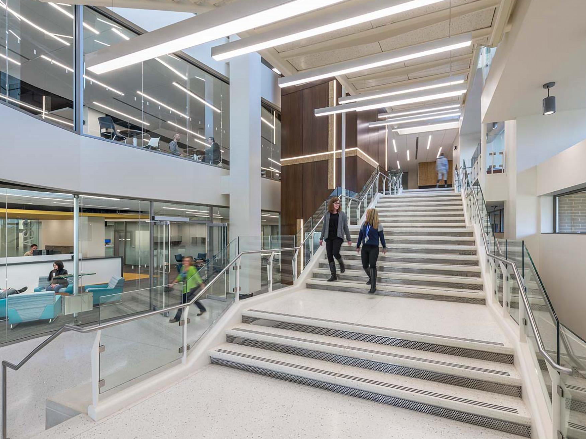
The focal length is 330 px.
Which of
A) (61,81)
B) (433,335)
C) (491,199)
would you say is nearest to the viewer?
(433,335)

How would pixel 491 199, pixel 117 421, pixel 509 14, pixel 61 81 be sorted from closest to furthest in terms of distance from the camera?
pixel 117 421 < pixel 509 14 < pixel 61 81 < pixel 491 199

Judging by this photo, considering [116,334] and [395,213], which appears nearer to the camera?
[116,334]

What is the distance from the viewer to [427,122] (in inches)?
508

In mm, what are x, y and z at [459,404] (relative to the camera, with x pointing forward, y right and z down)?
(2724, 1423, 1575)

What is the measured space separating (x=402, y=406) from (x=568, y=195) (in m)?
6.66

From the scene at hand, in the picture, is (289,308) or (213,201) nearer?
(289,308)

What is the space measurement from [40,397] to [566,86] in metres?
9.47

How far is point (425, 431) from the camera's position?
102 inches

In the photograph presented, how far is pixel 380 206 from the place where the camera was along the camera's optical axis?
10009mm

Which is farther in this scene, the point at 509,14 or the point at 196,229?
the point at 196,229

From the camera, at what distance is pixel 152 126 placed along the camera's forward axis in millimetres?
9011

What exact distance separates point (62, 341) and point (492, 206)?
12.1 meters

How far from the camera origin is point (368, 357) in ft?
11.3

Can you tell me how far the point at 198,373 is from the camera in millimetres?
3775

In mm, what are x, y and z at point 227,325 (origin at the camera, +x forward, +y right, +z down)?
(4493, -881, 1436)

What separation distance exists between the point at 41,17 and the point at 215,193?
5446mm

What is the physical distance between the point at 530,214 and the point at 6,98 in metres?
11.0

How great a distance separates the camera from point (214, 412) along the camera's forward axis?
2.99m

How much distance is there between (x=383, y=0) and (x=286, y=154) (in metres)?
8.92

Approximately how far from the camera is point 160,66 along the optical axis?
977 cm

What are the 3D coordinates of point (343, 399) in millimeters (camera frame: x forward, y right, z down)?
(3121, 489, 1728)

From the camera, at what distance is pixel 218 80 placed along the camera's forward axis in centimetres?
1177
